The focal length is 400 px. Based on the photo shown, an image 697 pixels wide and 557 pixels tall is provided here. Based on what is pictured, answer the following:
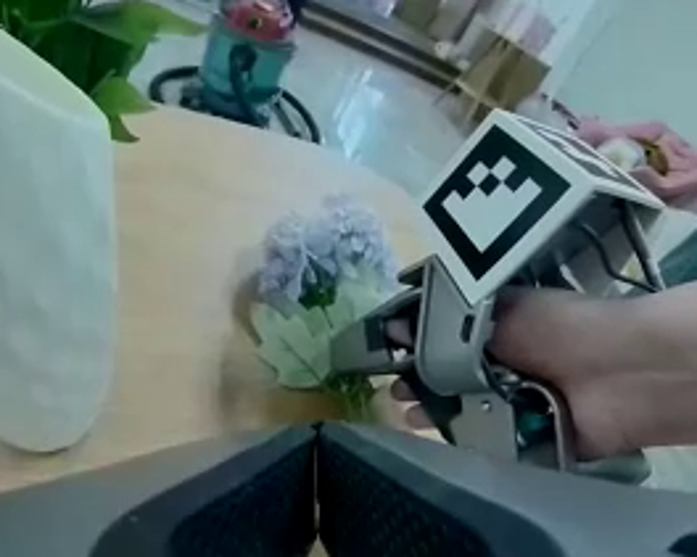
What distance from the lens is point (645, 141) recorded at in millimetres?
2086

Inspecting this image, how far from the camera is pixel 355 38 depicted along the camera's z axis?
311.6cm

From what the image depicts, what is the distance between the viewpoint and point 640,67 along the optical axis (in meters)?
2.46

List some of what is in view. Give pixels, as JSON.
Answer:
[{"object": "vase", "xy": [3, 225]}]

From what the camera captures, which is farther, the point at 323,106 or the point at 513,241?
the point at 323,106

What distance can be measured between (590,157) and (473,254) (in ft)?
0.24

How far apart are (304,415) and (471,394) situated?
134 mm

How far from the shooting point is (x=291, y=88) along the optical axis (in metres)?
1.86

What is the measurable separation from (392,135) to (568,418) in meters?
2.05

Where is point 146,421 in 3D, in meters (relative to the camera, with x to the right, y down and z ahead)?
(-0.116, 0.086, 0.214)

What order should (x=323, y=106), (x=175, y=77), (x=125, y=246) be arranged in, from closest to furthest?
(x=125, y=246) → (x=175, y=77) → (x=323, y=106)

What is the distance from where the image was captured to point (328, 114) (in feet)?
6.03

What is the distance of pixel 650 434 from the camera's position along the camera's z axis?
0.441 ft

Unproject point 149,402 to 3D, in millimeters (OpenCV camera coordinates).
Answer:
(-117, 77, 221)

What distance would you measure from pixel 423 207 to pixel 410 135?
2136mm

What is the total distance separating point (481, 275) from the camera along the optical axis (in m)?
0.15

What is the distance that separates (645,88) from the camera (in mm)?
2443

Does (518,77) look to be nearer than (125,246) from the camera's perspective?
No
